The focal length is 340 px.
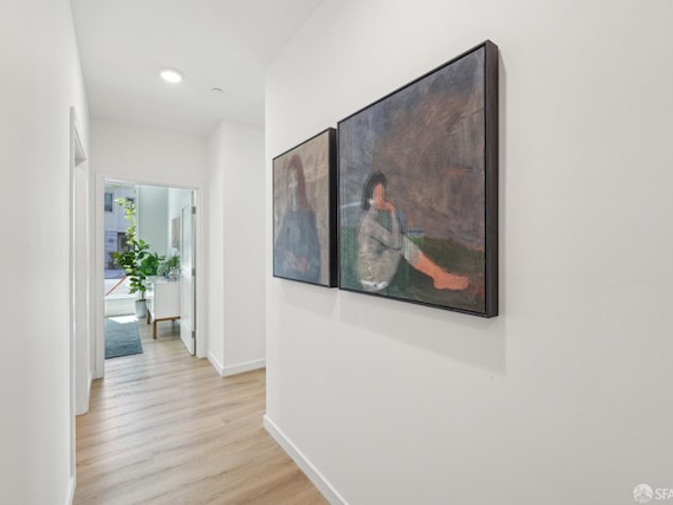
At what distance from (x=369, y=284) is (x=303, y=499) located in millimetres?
1253

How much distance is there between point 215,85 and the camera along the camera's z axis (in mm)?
2688

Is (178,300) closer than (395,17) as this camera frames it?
No

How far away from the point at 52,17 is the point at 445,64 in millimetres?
1522

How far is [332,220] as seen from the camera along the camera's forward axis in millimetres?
1640

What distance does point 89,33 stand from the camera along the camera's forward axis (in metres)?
2.03

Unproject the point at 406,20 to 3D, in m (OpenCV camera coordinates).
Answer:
(0.26, -0.88, 1.27)

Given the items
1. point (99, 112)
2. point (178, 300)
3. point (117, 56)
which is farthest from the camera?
point (178, 300)

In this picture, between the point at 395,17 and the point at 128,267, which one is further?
the point at 128,267

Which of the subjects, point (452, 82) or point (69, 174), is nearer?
point (452, 82)

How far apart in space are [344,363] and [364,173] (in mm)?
900

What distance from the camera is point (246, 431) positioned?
240 centimetres

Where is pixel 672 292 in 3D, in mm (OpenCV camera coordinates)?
(676, 81, 680)

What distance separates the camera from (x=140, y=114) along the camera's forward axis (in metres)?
3.21

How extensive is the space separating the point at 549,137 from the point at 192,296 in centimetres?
398

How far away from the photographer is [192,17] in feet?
6.20

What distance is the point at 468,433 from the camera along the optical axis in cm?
106

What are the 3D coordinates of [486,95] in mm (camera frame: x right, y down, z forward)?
(422, -442, 947)

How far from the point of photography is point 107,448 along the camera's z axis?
85.8 inches

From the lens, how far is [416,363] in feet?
4.04

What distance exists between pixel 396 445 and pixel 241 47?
94.8 inches

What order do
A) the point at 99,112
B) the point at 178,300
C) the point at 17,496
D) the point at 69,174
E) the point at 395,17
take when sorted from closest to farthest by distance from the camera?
the point at 17,496
the point at 395,17
the point at 69,174
the point at 99,112
the point at 178,300

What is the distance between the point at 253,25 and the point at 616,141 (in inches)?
77.2
